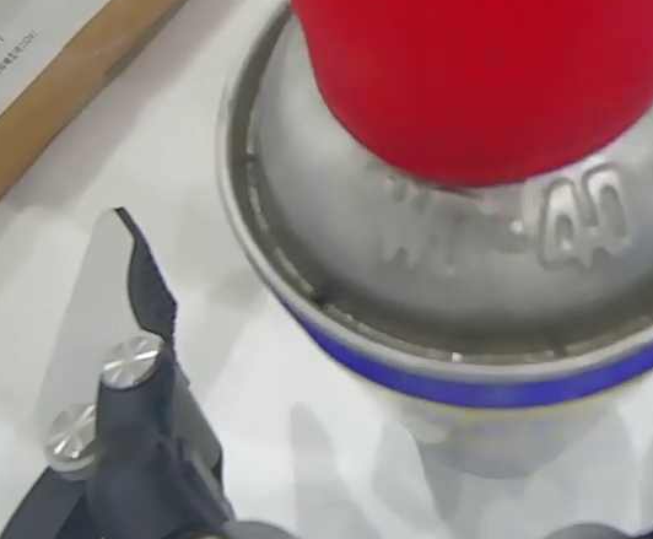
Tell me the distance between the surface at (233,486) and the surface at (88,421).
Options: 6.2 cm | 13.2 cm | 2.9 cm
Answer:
13.2 cm
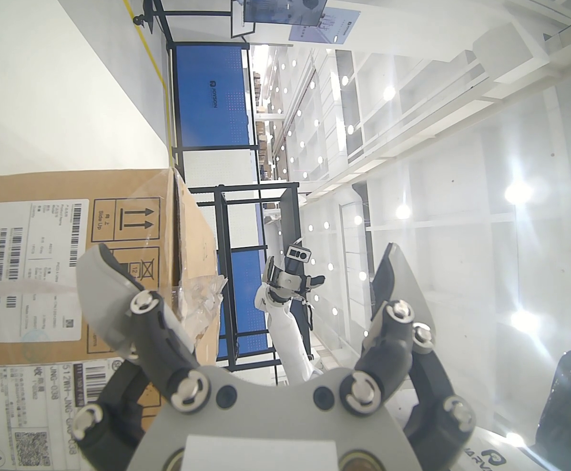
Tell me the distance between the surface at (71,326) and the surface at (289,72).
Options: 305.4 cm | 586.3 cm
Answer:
586.3 cm
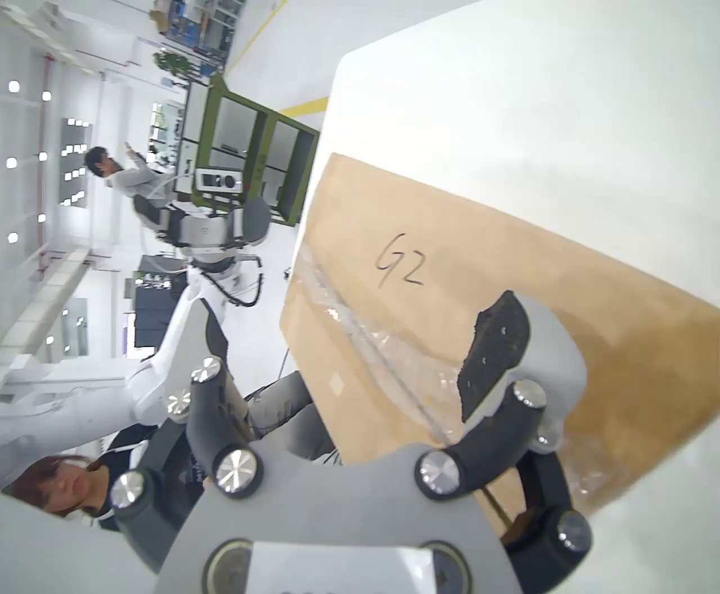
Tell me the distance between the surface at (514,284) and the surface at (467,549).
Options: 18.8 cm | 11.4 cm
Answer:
11.4 cm
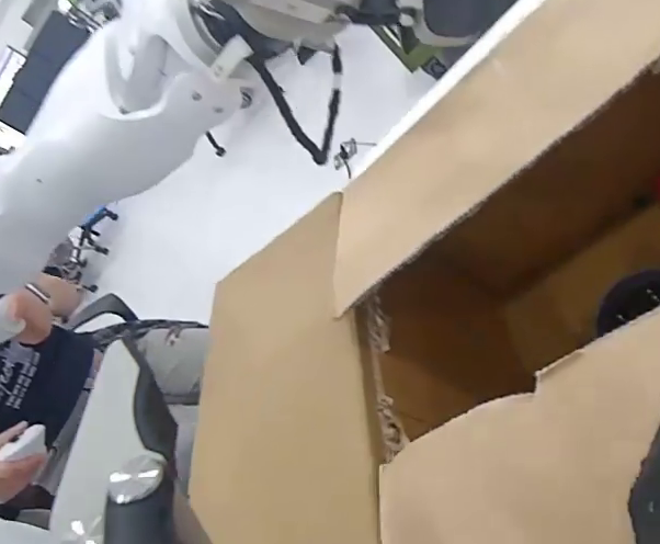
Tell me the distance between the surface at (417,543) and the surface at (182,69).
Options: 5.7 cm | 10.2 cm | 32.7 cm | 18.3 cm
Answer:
32.7 cm
